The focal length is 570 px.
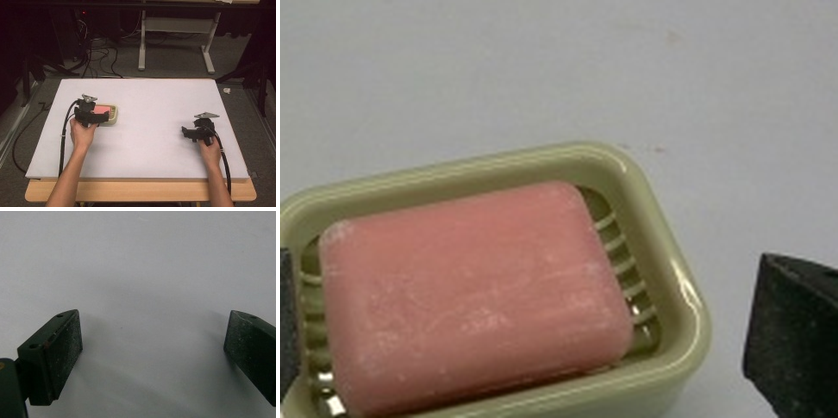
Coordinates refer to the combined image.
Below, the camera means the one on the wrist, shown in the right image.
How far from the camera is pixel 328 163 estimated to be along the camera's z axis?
21.5cm

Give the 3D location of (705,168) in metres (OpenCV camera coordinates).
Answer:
(0.056, -0.015, 0.235)

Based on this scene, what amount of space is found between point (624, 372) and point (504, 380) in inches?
1.24

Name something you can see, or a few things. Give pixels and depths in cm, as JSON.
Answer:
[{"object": "soap dish", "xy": [487, 314], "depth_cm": 13.9}]

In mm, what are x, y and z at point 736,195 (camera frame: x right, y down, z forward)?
(66, -5, 229)

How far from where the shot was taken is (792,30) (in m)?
0.289

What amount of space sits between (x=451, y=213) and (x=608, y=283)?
0.150 ft

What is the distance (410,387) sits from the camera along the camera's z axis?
131 mm

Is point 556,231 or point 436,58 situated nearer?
point 556,231

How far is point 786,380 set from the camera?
3.59 inches

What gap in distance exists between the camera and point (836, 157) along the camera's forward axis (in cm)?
24.6

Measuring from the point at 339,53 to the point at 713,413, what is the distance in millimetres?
210

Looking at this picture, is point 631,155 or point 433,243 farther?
point 631,155

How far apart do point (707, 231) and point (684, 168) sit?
2.9 centimetres

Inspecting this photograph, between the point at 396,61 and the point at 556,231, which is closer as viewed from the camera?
the point at 556,231

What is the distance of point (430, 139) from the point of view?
0.744 feet

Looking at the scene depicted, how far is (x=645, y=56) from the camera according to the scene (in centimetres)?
26.9

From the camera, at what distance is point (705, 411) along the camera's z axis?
0.587 feet
